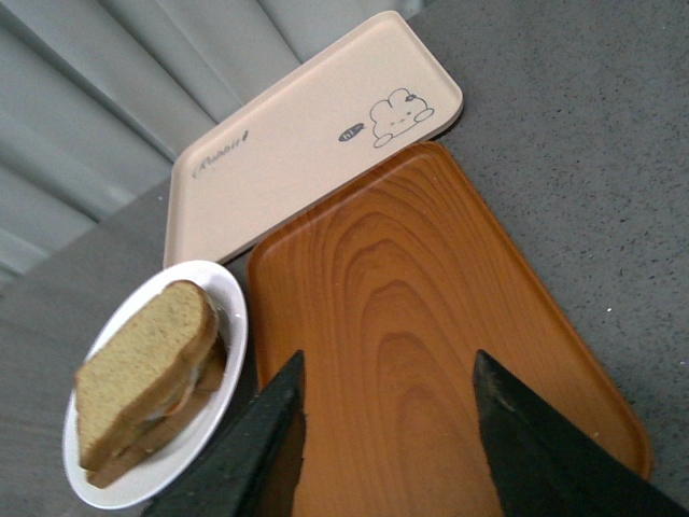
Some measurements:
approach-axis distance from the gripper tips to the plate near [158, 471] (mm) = 130
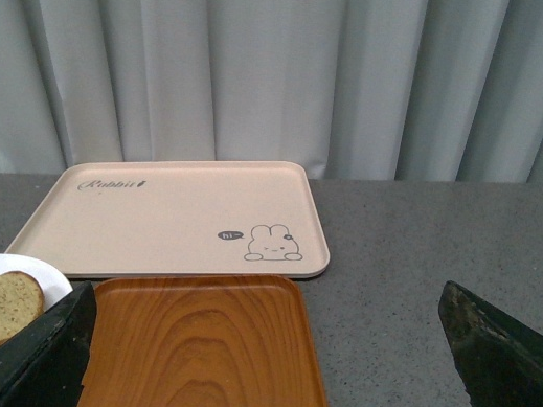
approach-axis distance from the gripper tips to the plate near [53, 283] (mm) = 240
